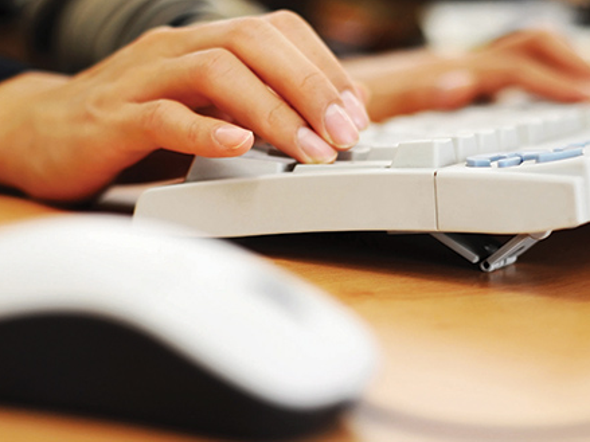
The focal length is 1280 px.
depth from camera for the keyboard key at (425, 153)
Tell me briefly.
44.4cm from the camera.

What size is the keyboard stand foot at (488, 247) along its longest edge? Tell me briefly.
About 4.0cm.

